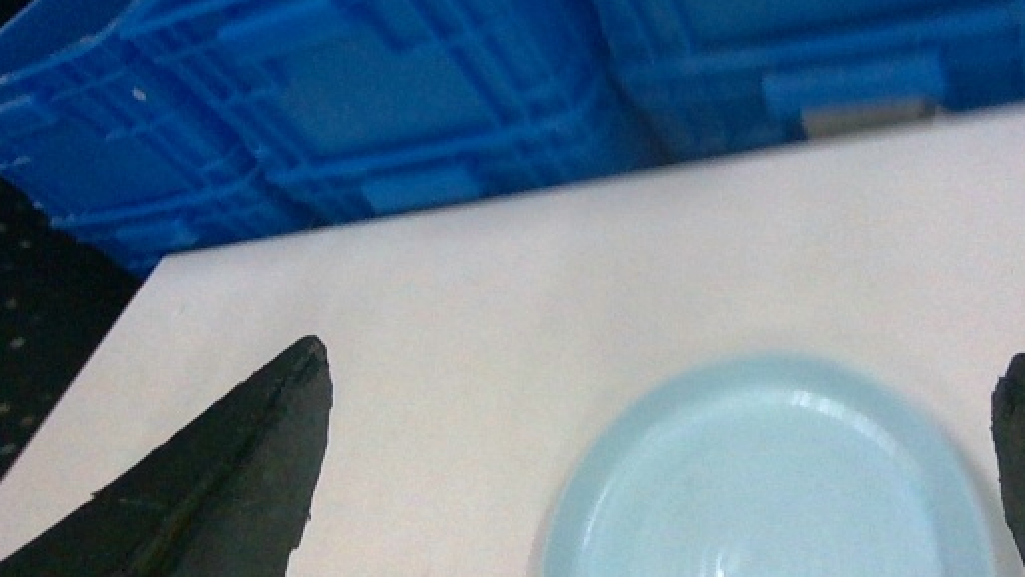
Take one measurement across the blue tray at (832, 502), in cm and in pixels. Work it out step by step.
Actual size: about 19.2 cm
Endpoints: (559, 502), (982, 502)
Apparent size = 982 - 559 = 423 px
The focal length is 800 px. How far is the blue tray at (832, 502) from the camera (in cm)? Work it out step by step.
Distance from the camera = focal length * actual size / apparent size = 800 * 19.2 / 423 = 36.3 cm
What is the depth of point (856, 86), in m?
0.484
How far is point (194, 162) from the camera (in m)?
0.681
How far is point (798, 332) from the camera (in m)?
0.409
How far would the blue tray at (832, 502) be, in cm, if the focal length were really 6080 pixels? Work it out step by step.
Distance from the camera = focal length * actual size / apparent size = 6080 * 19.2 / 423 = 276.0 cm
